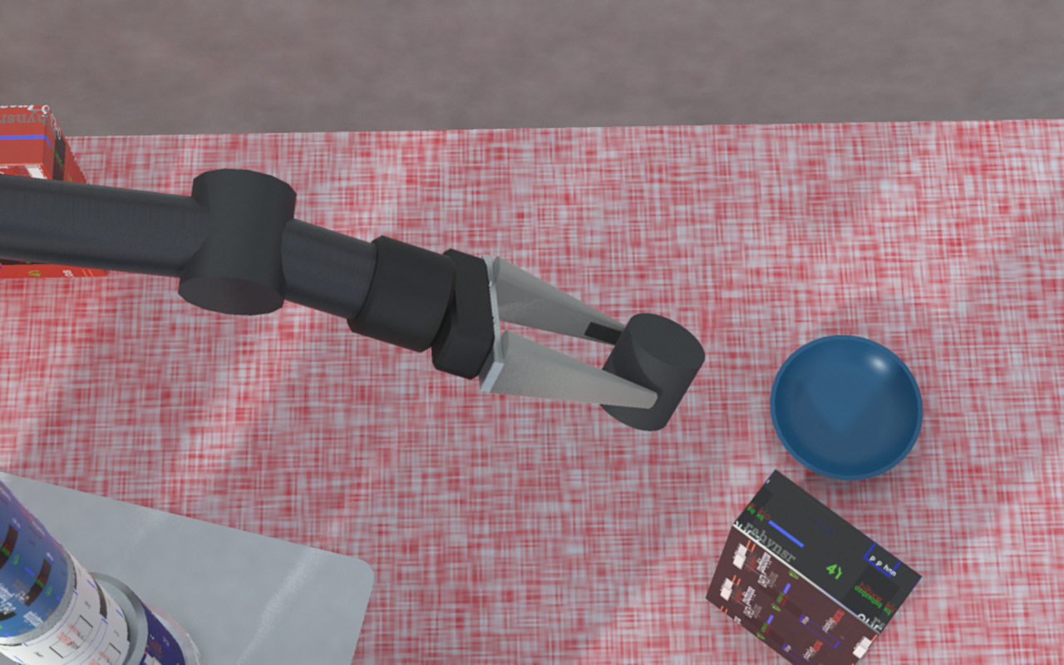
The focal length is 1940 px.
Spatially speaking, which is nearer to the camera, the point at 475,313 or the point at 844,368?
the point at 475,313

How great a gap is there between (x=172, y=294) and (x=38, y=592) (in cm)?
42.3

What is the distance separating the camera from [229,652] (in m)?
1.14

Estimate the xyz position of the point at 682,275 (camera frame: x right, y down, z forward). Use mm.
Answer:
(95, -36, 1221)

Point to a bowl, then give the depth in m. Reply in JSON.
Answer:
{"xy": [846, 407], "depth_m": 1.186}

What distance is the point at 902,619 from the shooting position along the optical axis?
114.5cm

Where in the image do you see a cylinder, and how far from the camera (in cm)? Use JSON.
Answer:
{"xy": [654, 367], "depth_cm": 106.3}

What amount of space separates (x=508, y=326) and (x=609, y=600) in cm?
18.4

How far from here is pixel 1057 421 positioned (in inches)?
46.74

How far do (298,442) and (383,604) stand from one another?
0.11 metres

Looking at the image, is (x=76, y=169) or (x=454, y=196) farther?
(x=454, y=196)

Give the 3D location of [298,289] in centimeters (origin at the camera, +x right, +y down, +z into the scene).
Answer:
(-12.3, -2.2, 101.6)

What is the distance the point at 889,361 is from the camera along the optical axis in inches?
46.63

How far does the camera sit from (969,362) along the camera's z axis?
1.20 m

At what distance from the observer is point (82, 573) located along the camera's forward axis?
0.89 meters

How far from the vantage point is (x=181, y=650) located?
109.8 cm

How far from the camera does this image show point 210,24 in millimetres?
1474

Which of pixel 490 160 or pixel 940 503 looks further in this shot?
pixel 490 160

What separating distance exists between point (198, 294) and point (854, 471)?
41.1 centimetres
